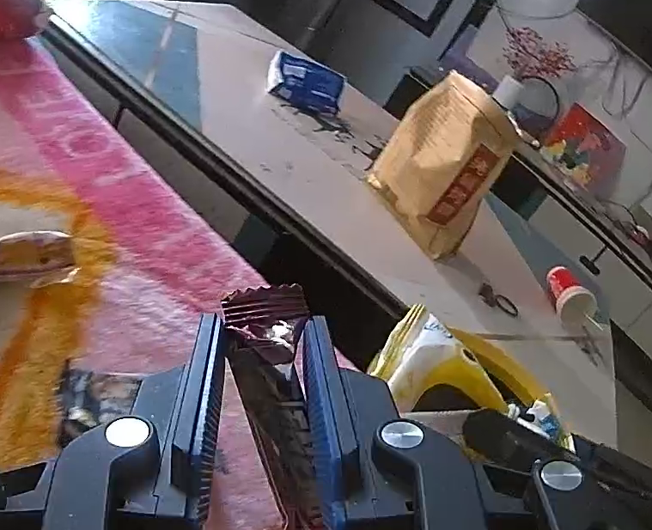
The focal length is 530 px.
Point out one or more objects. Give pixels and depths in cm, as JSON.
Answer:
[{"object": "red cup", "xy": [569, 292], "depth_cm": 91.6}, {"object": "dark brown snack wrapper", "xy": [282, 438], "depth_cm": 11.3}]

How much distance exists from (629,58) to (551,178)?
0.684 metres

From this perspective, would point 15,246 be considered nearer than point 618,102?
Yes

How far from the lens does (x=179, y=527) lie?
65mm

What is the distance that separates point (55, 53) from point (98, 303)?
2.520 ft

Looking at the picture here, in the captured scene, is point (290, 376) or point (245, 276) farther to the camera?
point (245, 276)

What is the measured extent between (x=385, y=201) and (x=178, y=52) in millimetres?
485

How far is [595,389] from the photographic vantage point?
0.814 meters

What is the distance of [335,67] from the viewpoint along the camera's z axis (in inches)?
95.61

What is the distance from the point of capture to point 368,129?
1136 millimetres

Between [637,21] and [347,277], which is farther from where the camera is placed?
[637,21]

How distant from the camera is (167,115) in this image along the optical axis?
29.55 inches

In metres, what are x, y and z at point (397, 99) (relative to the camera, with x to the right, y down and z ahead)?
(0.287, -0.637, 1.976)

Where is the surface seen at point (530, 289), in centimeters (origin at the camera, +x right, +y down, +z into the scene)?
(39.2, 5.3, 96.0)

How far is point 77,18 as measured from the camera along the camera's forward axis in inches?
32.48

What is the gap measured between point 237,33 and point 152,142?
56.1 centimetres

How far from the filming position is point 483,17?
2.087m

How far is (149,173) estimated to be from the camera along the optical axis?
0.376 m
